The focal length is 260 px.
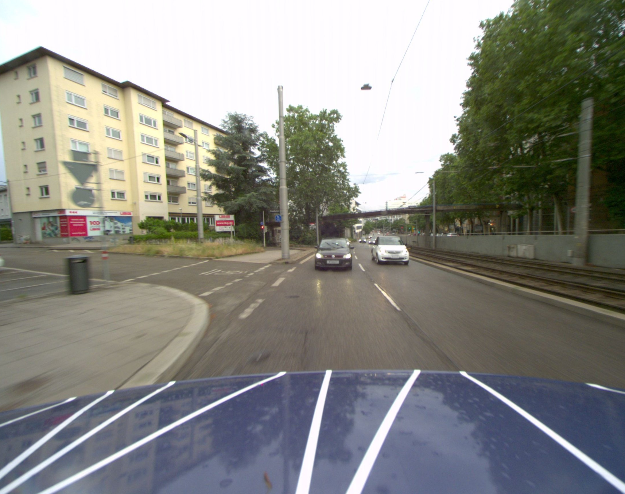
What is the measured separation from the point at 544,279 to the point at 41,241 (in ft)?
163

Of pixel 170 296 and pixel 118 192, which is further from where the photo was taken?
pixel 118 192

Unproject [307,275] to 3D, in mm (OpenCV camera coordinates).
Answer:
(-165, 1154, 10770)

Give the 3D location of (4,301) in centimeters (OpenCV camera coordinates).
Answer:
(-889, 156, 826)

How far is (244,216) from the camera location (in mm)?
37548

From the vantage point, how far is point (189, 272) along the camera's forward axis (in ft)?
41.6

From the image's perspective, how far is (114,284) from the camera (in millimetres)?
10128

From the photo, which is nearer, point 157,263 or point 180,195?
point 157,263

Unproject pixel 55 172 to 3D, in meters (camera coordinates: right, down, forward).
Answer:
(-29.46, -8.70, 32.00)

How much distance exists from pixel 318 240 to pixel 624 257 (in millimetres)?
35578

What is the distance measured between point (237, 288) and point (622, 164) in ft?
89.7

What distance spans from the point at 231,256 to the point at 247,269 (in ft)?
19.6

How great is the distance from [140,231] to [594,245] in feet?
152

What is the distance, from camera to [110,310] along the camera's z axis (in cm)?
642

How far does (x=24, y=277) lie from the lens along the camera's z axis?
1214cm

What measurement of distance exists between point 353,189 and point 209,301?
41.2 m

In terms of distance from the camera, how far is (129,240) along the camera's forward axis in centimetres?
3316

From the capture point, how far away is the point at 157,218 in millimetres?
42836

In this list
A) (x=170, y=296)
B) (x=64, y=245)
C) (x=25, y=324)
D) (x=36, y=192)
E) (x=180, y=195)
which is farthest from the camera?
(x=180, y=195)

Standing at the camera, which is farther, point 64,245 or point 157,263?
point 64,245

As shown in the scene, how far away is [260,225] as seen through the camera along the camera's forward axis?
4033 centimetres

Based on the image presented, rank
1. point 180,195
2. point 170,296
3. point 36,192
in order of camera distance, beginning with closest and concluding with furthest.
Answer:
point 170,296, point 36,192, point 180,195

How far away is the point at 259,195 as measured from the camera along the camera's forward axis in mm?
36899
